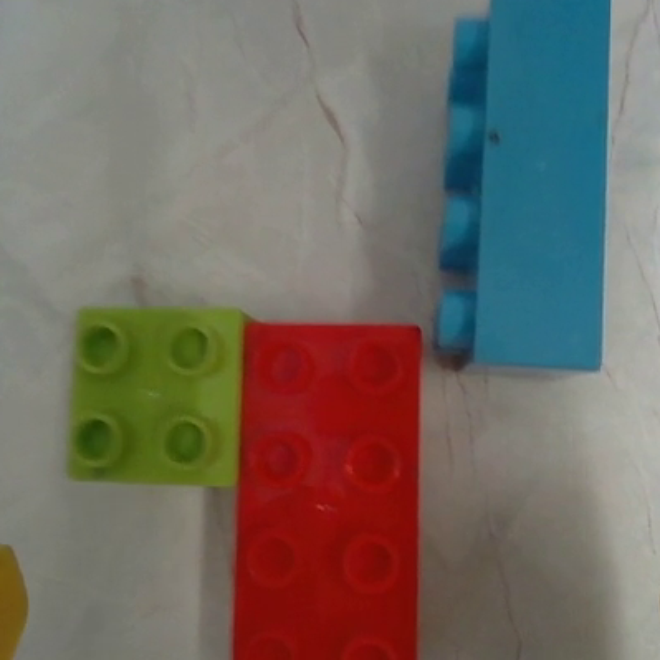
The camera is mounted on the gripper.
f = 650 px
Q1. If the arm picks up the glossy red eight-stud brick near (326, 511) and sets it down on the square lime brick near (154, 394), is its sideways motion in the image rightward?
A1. No

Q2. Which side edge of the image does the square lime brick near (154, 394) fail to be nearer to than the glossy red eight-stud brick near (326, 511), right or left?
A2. Right

